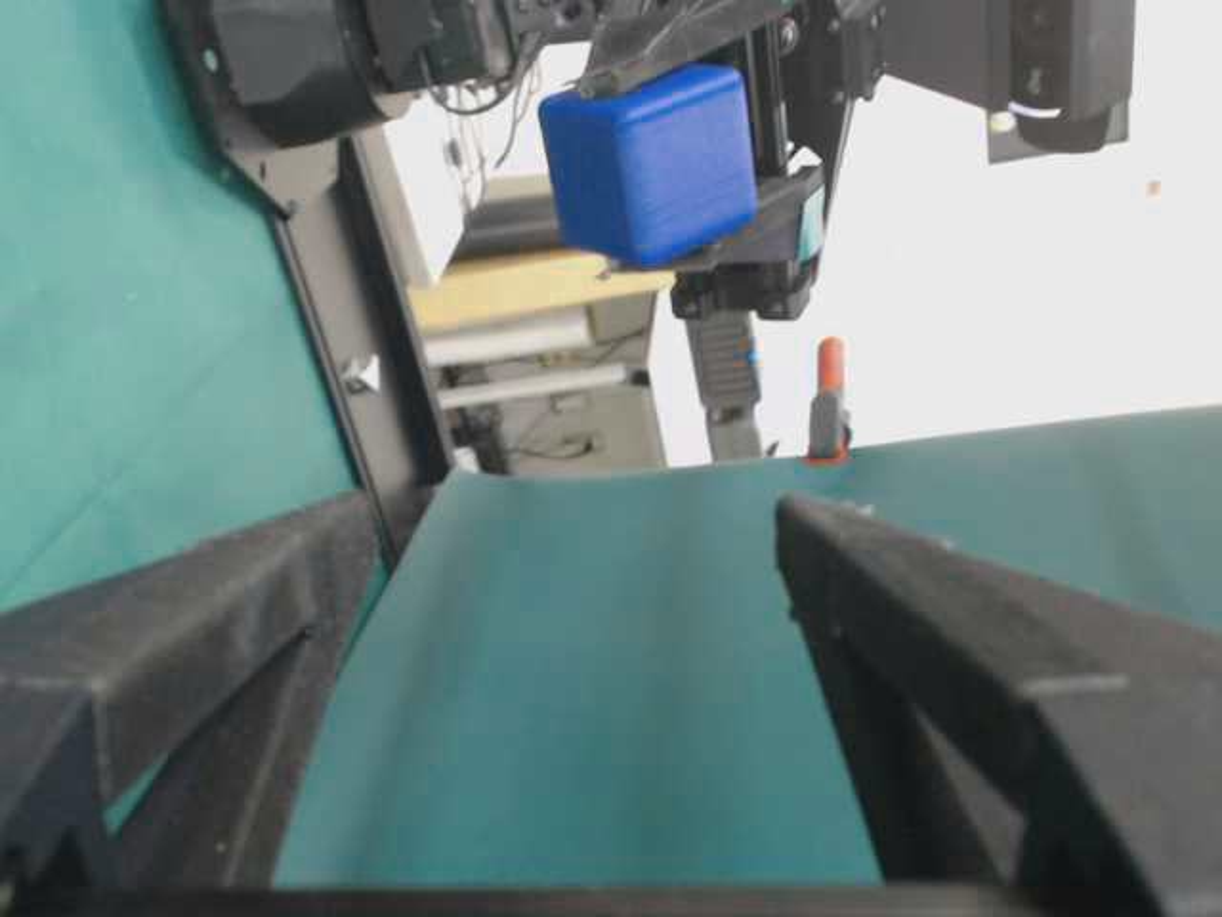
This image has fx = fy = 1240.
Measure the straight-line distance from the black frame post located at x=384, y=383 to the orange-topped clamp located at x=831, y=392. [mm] 325
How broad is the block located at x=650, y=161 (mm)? 52
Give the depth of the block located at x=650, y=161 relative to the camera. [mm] 301
